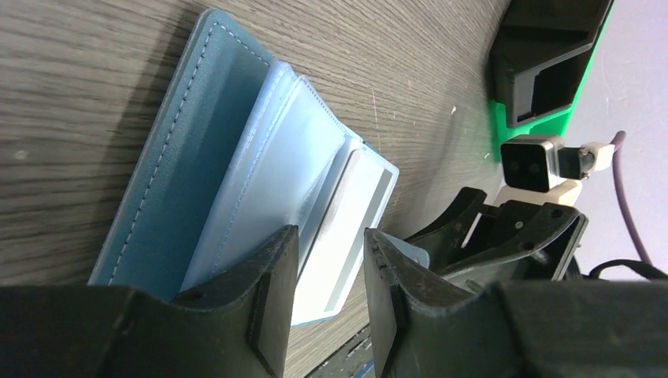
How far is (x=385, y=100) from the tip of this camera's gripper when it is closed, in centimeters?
8.4

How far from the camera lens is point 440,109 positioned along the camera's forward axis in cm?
26.6

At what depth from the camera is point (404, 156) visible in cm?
23.6

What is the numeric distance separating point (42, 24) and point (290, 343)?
0.574 ft

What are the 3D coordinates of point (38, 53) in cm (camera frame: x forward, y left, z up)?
(6.5, 5.7, 2.7)

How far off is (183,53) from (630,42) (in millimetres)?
812

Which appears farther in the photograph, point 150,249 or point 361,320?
point 361,320

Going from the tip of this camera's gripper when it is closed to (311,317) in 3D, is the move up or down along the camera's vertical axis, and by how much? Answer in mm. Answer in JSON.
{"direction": "down", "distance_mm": 45}

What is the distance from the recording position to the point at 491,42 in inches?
12.59

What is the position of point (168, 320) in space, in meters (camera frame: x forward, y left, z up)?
(0.041, 0.020, -0.016)

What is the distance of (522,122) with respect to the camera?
1.294 feet

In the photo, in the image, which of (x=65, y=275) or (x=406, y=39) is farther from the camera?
(x=406, y=39)

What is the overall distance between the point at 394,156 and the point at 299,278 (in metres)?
0.108

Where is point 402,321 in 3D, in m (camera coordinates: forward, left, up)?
(0.065, -0.013, -0.025)

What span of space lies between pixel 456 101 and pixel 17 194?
0.291 meters

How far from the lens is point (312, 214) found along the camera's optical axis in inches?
5.88

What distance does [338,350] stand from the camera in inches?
10.16

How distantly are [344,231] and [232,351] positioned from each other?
0.115 meters

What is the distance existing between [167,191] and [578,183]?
28.8 cm

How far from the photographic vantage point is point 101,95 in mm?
76

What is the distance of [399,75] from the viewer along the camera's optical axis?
190 mm

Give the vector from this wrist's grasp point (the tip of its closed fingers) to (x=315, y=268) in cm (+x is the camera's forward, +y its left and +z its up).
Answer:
(1.1, 0.6, -1.9)

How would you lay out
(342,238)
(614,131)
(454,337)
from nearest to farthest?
(454,337), (342,238), (614,131)

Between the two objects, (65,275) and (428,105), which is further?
(428,105)

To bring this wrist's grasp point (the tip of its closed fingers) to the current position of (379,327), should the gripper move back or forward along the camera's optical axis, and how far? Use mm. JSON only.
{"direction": "back", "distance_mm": 54}

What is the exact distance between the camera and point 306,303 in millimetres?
163

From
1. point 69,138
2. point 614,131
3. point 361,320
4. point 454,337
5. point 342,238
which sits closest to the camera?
point 454,337
